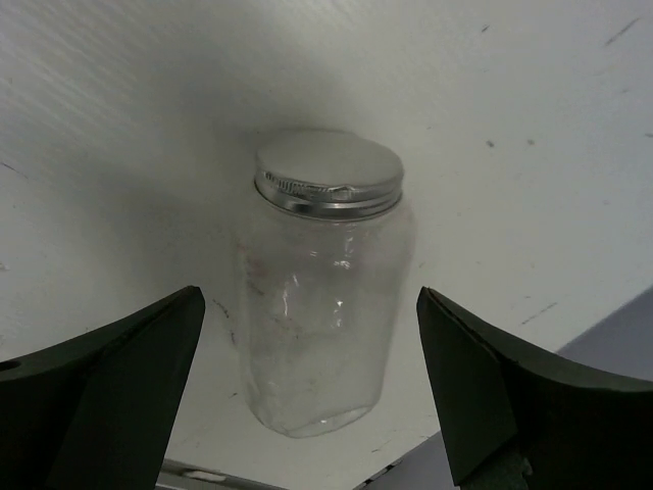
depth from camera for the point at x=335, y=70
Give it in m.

I'd say 0.165 meters.

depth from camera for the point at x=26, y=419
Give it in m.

I'd say 0.062 meters.

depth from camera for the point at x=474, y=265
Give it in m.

I'd say 0.247 meters.

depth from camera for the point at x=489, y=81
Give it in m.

I'd say 0.181 meters.

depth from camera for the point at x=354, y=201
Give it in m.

I'd say 0.138 meters.

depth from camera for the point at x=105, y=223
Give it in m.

I'd say 0.182 meters.

